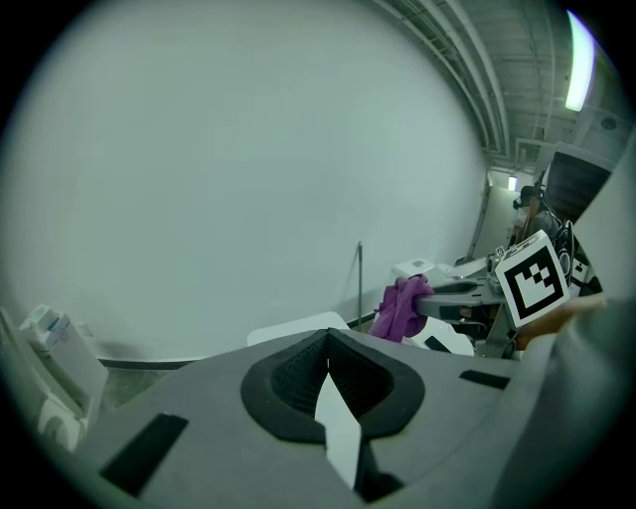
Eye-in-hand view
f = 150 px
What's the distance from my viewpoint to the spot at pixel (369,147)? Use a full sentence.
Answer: Along the camera's viewing axis, the spot at pixel (369,147) is 60.5 cm out.
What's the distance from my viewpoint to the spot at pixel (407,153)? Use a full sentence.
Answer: Along the camera's viewing axis, the spot at pixel (407,153) is 68.7 cm out.
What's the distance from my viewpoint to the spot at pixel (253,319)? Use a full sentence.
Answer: Along the camera's viewing axis, the spot at pixel (253,319) is 65.9 cm out.
